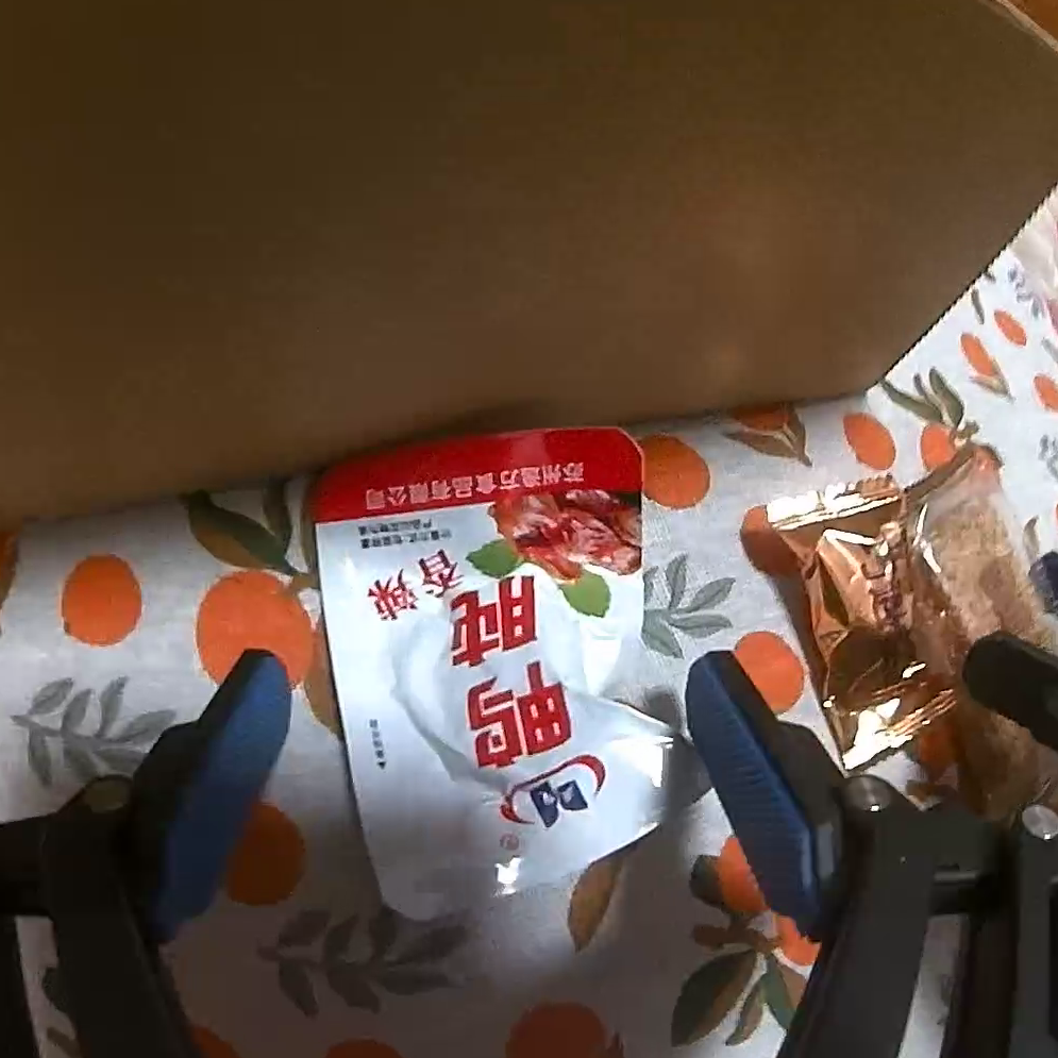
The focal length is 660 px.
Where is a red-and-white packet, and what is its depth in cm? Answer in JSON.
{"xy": [477, 563], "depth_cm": 12.8}
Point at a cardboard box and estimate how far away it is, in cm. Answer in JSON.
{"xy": [241, 154], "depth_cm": 6.1}
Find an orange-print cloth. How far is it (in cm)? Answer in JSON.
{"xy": [607, 1013], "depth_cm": 9.8}
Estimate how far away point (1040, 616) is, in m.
0.133
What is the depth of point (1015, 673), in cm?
10.8
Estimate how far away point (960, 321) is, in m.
0.214
